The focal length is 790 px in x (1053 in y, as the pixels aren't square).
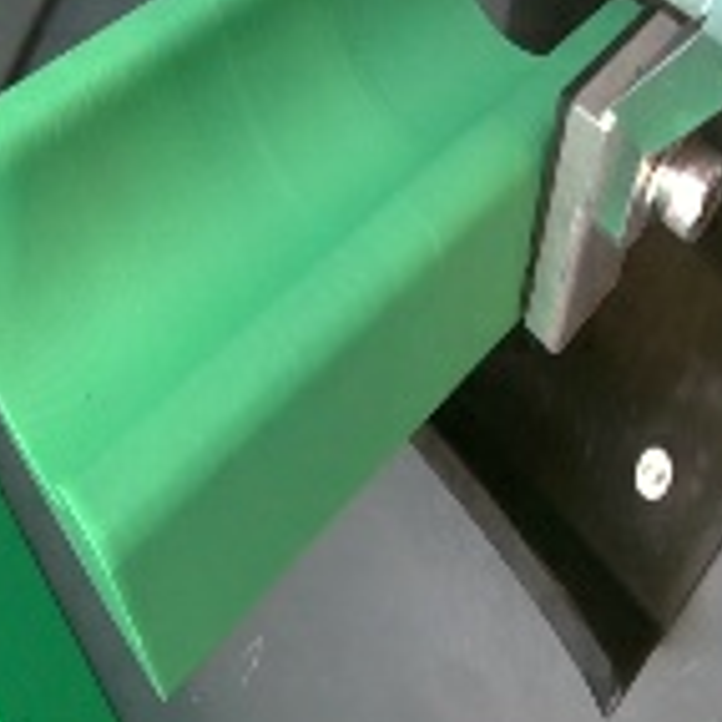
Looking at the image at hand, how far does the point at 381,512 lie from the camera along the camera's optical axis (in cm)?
27.4

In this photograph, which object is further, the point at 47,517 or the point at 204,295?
the point at 47,517

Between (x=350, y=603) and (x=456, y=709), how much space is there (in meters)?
0.045

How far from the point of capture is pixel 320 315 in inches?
4.12

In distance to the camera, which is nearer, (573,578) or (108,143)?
(108,143)

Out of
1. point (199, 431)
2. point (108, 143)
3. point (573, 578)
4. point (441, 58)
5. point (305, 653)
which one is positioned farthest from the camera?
point (305, 653)

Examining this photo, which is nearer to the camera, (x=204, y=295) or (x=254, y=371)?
(x=254, y=371)

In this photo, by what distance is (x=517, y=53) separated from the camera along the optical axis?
0.157 metres

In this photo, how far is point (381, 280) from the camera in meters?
0.108

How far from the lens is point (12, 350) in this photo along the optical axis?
0.111 m

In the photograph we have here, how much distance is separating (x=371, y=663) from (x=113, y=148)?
7.32 inches

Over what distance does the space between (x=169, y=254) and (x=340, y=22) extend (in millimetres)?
49

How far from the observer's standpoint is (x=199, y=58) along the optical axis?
13.0 centimetres

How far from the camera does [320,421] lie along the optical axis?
0.359ft

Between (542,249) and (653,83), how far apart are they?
31mm

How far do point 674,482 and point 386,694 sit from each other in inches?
4.27

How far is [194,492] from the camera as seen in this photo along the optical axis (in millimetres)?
96

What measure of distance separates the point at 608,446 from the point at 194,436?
6.54 inches

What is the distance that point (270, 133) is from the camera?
0.137 meters

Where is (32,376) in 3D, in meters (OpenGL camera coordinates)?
(-0.046, -0.002, -0.111)

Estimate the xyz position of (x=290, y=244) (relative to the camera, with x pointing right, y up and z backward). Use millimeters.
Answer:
(-12, 14, -129)

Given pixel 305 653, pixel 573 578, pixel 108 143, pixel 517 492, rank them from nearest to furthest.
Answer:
1. pixel 108 143
2. pixel 573 578
3. pixel 517 492
4. pixel 305 653

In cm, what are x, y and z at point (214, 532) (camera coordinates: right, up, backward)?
(-1.9, -1.7, -10.3)
